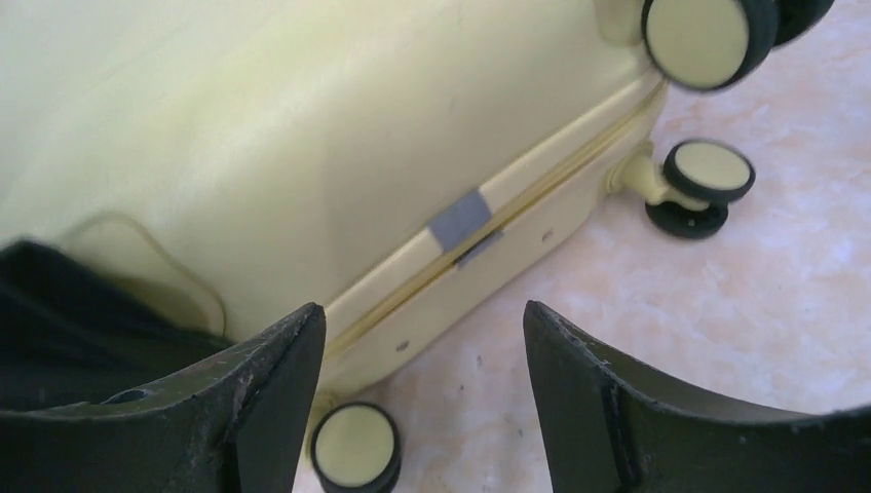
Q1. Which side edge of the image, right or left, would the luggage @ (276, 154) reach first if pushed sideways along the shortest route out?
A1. Left.

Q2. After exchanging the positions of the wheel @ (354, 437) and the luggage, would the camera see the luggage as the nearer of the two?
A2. No.

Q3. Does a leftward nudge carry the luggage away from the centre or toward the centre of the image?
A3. Away from the centre.

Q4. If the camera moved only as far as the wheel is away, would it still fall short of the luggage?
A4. No.

